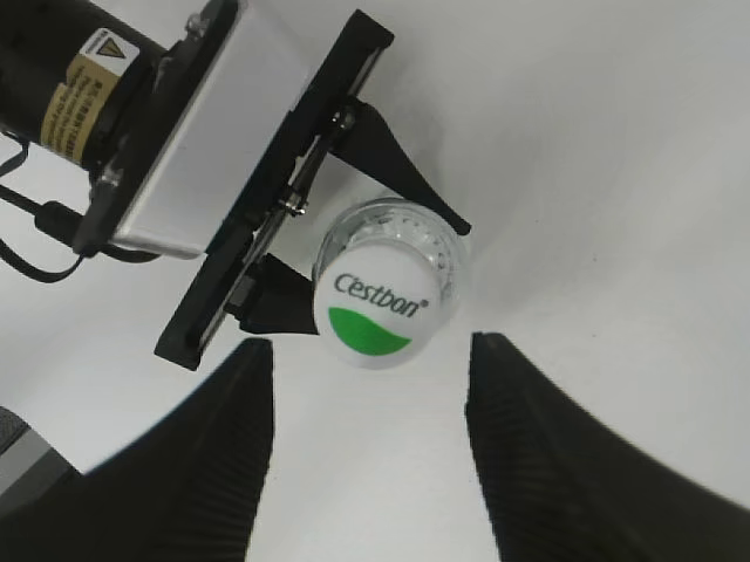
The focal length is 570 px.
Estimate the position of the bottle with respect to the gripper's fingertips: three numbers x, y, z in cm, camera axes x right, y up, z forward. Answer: (0.4, 2.2, 0.9)
